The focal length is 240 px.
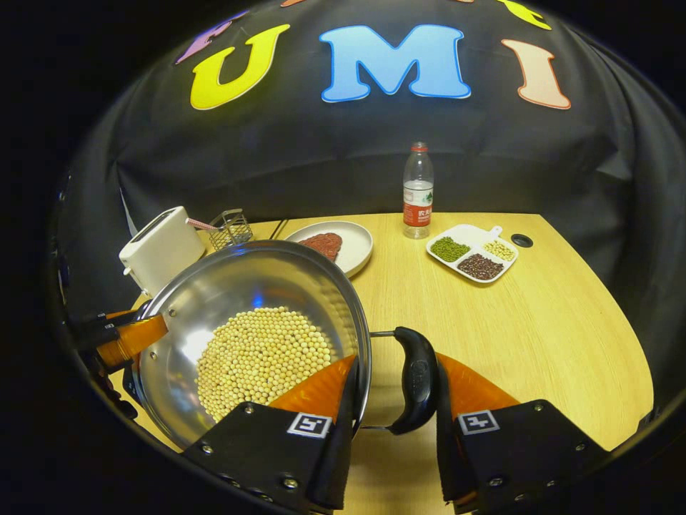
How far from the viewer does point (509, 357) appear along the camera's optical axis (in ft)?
0.701

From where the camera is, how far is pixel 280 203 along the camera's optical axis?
637 millimetres

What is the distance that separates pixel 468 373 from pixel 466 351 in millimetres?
195

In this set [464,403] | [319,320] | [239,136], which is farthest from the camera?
[239,136]

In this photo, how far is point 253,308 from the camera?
0.828 ft

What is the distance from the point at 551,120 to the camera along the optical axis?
287 mm

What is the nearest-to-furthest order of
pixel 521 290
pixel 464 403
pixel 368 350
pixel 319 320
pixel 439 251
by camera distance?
1. pixel 464 403
2. pixel 368 350
3. pixel 319 320
4. pixel 521 290
5. pixel 439 251

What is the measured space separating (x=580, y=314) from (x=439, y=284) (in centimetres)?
27.6

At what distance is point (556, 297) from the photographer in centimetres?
25.8

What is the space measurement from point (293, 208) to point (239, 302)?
44.6cm

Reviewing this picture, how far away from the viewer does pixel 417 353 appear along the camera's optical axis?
0.110 meters

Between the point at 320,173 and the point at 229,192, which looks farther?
the point at 229,192

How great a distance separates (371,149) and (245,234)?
0.393 meters

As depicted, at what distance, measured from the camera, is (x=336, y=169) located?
1.791 feet

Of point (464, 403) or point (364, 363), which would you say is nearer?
point (464, 403)

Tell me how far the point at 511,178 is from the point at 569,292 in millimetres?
368

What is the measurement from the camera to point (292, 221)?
2.135 feet

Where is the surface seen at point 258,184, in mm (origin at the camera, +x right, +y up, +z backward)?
(-255, 235, -606)

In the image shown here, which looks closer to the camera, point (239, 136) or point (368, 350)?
point (368, 350)

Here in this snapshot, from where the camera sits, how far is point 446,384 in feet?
0.284

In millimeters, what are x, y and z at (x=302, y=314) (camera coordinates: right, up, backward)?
(-43, -66, -229)

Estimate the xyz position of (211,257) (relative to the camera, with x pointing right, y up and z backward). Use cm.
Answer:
(-16.6, 0.2, -25.1)

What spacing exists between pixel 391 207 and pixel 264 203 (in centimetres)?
37.3
